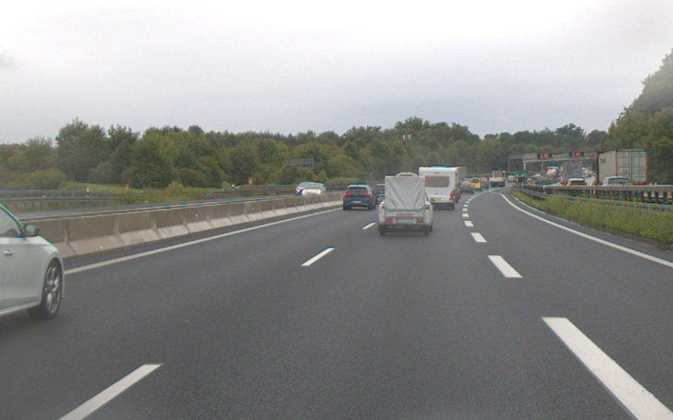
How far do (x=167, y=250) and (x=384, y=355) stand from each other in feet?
55.5

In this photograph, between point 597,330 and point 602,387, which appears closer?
point 602,387

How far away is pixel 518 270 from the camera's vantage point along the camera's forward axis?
66.6 feet

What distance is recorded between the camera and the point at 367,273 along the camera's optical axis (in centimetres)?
1947

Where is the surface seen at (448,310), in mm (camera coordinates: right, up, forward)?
(1386, -1197, 13632)

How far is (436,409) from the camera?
7.64 m

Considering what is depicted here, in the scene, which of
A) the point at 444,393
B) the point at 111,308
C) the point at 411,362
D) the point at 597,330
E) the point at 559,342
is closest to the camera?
the point at 444,393

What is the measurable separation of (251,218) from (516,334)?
109 feet

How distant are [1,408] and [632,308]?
880 centimetres

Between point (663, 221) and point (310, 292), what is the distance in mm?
16317

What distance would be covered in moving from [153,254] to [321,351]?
49.5ft

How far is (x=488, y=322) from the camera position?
1276 centimetres

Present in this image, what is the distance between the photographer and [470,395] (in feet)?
26.9

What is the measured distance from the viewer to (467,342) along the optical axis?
35.9ft

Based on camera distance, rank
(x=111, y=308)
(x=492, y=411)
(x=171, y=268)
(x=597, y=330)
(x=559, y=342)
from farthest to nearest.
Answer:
(x=171, y=268), (x=111, y=308), (x=597, y=330), (x=559, y=342), (x=492, y=411)

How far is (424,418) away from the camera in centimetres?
729

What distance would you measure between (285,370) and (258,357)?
2.55ft

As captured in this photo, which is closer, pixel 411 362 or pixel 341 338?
pixel 411 362

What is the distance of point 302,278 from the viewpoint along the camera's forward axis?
61.0 feet

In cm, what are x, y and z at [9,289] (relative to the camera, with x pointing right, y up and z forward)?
(-331, -77, 1153)

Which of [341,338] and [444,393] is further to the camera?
[341,338]

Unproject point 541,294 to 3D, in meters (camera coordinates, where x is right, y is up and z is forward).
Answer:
(2.96, -1.17, 15.75)

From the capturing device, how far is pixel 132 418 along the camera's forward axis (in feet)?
24.6
